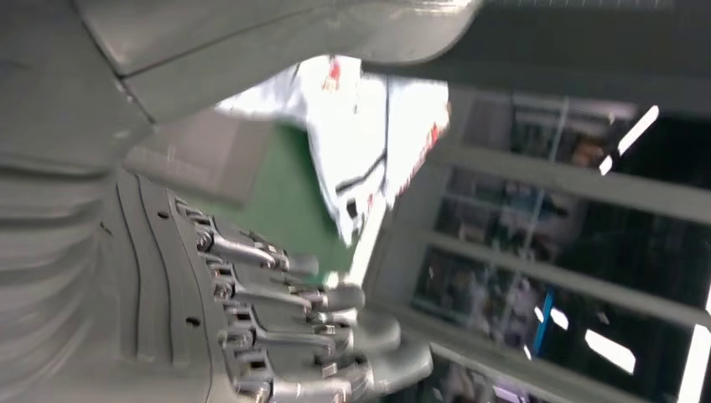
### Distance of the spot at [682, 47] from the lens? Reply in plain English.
Estimated at 7.6 inches.

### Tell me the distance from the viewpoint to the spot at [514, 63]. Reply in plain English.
8.8 inches, roughly.

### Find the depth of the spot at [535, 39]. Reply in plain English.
8.6 inches from the camera.

